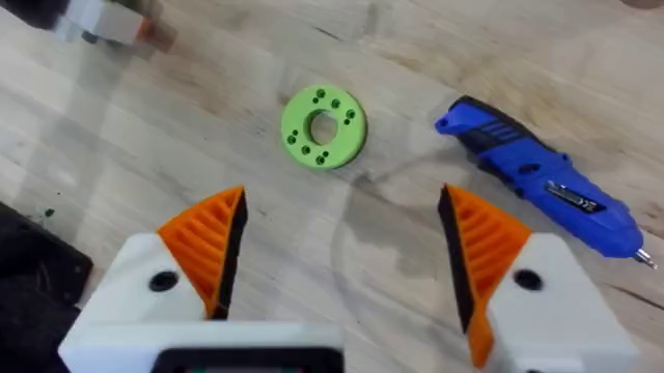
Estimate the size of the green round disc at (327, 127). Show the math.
Actual size ≈ 8.9 cm
Endpoints: (281, 127), (365, 127)
Size in pixels = 365 − 281 = 84 px
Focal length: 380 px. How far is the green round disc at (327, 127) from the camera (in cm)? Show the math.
Depth = focal length × actual size / size in pixels = 380 × 8.9 / 84 = 40.3 cm
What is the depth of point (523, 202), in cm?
37.5
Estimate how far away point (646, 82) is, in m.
0.347
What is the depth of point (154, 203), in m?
0.466
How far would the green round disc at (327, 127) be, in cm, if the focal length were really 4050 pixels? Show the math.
Depth = focal length × actual size / size in pixels = 4050 × 8.9 / 84 = 429.1 cm
